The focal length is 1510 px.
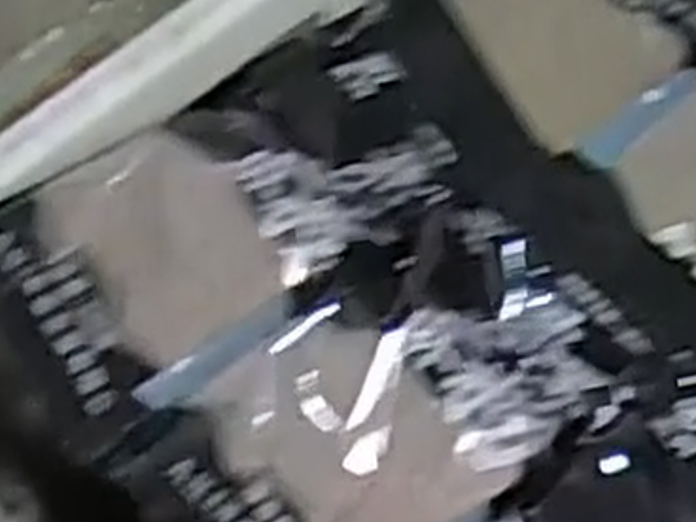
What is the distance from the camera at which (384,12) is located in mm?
640

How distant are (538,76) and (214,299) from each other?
0.609 feet

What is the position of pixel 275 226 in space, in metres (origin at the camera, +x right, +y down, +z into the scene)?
(-0.027, -0.013, 0.556)

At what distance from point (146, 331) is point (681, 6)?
10.92 inches

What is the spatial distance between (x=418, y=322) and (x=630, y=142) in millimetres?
144

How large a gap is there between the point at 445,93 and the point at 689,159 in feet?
0.354

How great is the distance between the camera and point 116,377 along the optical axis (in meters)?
0.510

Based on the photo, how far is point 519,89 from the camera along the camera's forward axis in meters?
0.636

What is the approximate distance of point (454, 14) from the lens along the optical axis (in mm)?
651

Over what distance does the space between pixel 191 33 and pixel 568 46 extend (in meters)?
0.164

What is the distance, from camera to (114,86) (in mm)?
558

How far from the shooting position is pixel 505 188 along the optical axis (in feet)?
2.057

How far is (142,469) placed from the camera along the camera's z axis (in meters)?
0.490

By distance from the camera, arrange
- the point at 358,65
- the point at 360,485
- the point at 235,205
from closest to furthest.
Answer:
1. the point at 360,485
2. the point at 235,205
3. the point at 358,65

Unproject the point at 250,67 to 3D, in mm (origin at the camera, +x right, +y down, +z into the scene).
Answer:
(-39, -78, 608)

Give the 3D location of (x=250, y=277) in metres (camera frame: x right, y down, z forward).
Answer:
(-0.035, 0.006, 0.540)

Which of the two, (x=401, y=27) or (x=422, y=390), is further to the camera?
(x=401, y=27)

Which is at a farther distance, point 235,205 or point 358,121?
point 358,121

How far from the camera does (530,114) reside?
0.632 meters

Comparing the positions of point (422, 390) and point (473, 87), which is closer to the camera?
point (422, 390)

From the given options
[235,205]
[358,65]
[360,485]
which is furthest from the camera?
[358,65]

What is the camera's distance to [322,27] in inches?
24.67
